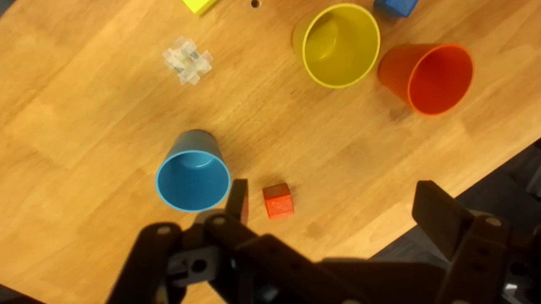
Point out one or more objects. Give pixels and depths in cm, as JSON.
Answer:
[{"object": "blue cup", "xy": [192, 182], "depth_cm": 38.6}, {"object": "orange cup", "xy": [441, 80], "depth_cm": 37.4}, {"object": "yellow cup", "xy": [337, 48], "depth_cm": 36.6}, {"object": "red block", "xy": [278, 202], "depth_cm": 43.1}]

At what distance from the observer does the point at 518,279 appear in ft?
0.375

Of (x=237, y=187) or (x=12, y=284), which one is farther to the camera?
(x=12, y=284)

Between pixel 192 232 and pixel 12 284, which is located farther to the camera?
pixel 12 284

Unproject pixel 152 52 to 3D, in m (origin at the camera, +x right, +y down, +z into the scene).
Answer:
(-0.132, -0.112, 0.344)

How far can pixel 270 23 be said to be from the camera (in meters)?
0.352

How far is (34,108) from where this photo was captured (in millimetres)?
348

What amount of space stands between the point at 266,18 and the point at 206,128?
15.0 cm

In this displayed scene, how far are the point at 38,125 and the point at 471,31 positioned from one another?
54.2cm

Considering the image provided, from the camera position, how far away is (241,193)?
0.138 meters

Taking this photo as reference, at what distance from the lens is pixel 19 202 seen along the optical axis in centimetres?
39.4

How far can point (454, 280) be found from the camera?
0.252ft

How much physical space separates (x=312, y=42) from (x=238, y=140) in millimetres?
154

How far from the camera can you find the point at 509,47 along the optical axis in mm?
420

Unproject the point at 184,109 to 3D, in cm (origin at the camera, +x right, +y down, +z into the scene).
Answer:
(-10.6, -5.4, 37.8)

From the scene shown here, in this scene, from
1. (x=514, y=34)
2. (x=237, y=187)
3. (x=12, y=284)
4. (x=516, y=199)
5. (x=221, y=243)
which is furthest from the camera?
(x=516, y=199)

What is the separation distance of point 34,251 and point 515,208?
75.33 inches

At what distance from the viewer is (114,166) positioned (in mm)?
395
